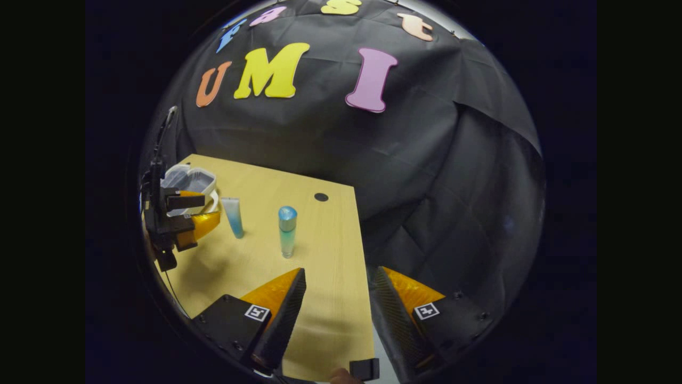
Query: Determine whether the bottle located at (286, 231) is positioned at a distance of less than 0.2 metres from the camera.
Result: no
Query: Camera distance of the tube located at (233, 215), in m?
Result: Roughly 0.351 metres from the viewpoint.
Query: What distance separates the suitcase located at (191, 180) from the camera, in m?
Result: The depth is 0.464 metres.
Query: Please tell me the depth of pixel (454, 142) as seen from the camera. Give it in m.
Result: Close to 0.648 metres.
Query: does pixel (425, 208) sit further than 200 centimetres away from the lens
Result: no
